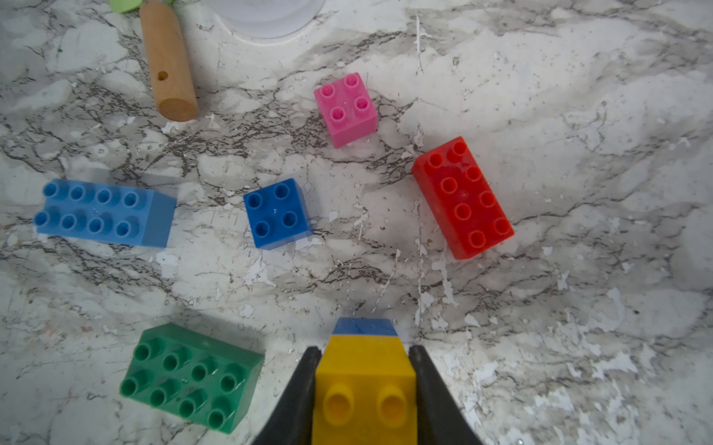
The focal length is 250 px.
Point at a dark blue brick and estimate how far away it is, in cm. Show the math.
Pixel: (278, 217)
Edges: (269, 186), (286, 244)
Span in pixels = √((286 - 269)² + (244 - 186)²) = 60 px
True span ≈ 3.3 cm
Distance = focal length · true span / span in pixels = 250 · 3.3 / 60 = 13.8 cm
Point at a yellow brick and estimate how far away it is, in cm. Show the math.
Pixel: (365, 394)
Edges: (315, 389), (415, 389)
Span in pixels = 415 - 315 = 100 px
True span ≈ 3.0 cm
Distance = focal length · true span / span in pixels = 250 · 3.0 / 100 = 7.5 cm
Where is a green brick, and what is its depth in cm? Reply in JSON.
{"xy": [191, 376], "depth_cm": 13.0}
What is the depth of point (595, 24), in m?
0.188
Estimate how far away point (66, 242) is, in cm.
16.3
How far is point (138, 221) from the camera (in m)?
0.146
